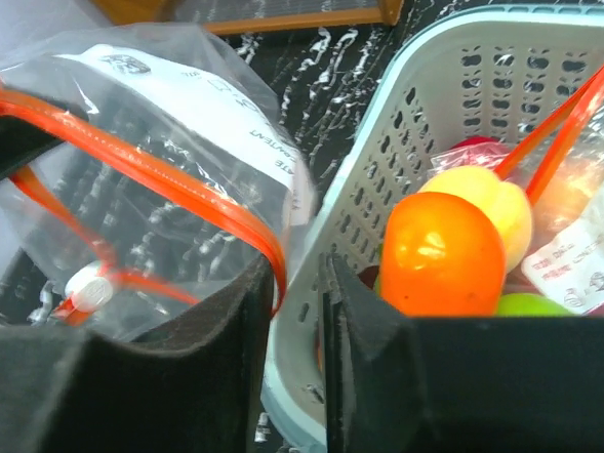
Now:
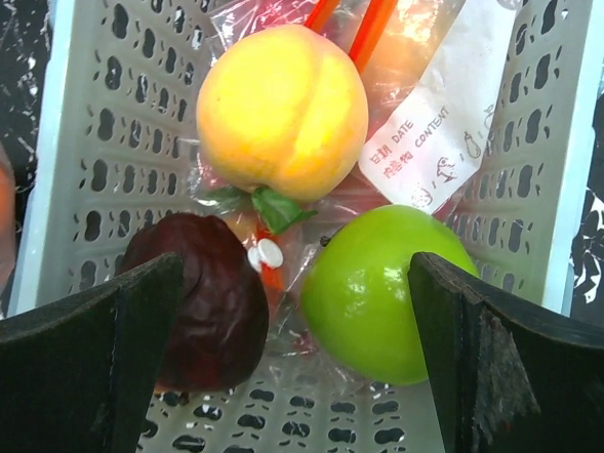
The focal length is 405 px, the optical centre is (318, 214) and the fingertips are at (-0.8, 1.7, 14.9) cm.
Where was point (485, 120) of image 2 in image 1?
out of view
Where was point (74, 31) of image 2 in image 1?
[366, 142]
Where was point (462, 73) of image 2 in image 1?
out of view
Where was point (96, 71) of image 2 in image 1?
[366, 165]
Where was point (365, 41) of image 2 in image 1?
[537, 184]
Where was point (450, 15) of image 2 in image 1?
out of view
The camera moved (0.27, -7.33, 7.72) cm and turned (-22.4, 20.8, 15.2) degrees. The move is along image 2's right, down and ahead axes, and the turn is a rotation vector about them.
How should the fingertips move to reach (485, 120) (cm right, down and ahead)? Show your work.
Match in image 1: out of view, so can't triangulate
Depth by eye: about 18.6 cm
Right of the camera = (x - centre x) * depth / focal length = (485 - 318) * 18.6 / 405 = 7.7 cm
Down from the camera = (y - centre y) * depth / focal length = (120 - 214) * 18.6 / 405 = -4.3 cm
Offset = (right, down, depth) - fingertips = (7.7, -4.3, 18.6) - (-0.8, 1.7, 14.9) = (8.5, -6.0, 3.7) cm
Between the fingers? no
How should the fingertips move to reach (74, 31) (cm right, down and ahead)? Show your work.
Match in image 1: (366, 142)
Lens distortion: small
Corrected for the turn = (366, 142) rotated by (22.4, -20.8, -15.2) degrees = (162, -41)
Shift in x = 162 - 74 = 88 px
Pixels from centre = 162 - 318 = -156 px
Depth = (focal length * move right - pixels from centre * move ahead) / shift = (405 * 0.27 - (-156) * 7.72) / 88 = (109.35 - (-1204.32)) / 88 = 1313.67 / 88 = 14.9 cm
Right of the camera: about -9.1 cm
Down from the camera: about -6.9 cm
Offset = (right, down, depth) - fingertips = (-9.1, -6.9, 14.9) - (-0.8, 1.7, 14.9) = (-8.3, -8.6, 0.0) cm
Between the fingers? no
